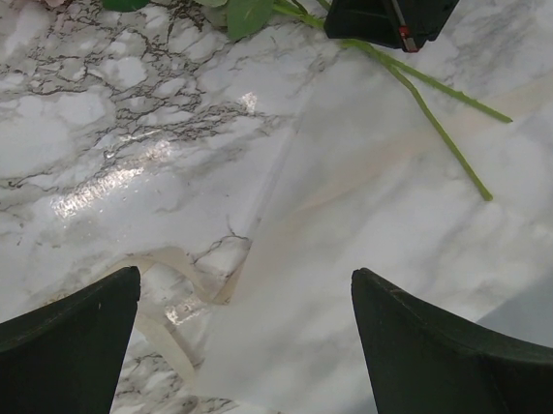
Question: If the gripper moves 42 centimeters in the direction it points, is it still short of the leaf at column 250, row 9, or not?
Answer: no

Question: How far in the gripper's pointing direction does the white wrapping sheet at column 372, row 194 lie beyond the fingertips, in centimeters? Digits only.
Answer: 16.1

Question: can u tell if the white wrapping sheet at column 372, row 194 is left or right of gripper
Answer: right

